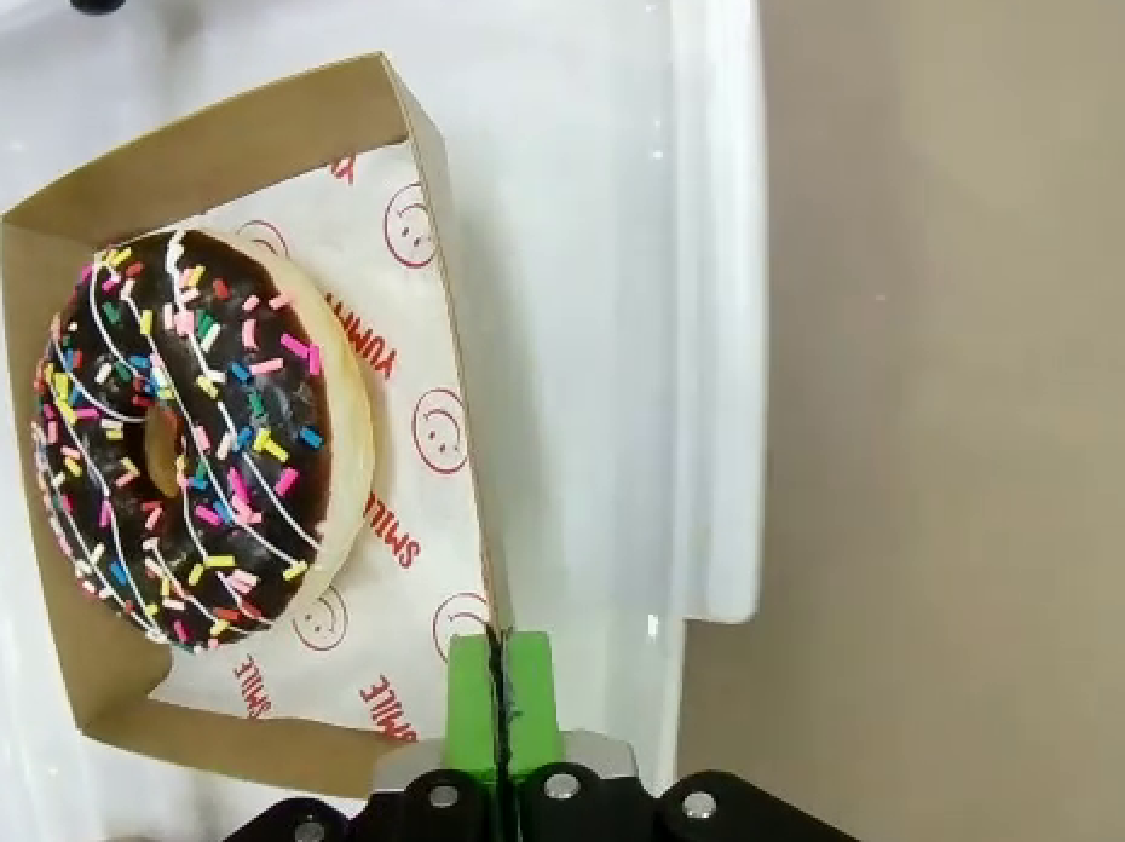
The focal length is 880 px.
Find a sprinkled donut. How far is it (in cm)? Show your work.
Position in the image: (202, 424)
Endpoints: (147, 238), (256, 630)
Apparent span = √((256 − 147)² + (630 − 238)²) = 407 px
Actual span ≈ 9.1 cm
Distance = focal length × actual span ÷ apparent span = 880 × 9.1 ÷ 407 = 19.7 cm
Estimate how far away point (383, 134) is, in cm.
19.2
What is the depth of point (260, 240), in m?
0.20
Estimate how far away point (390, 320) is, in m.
0.20
